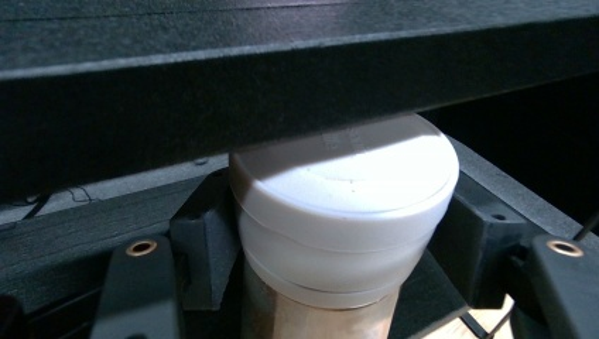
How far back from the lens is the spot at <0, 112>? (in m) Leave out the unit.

0.042

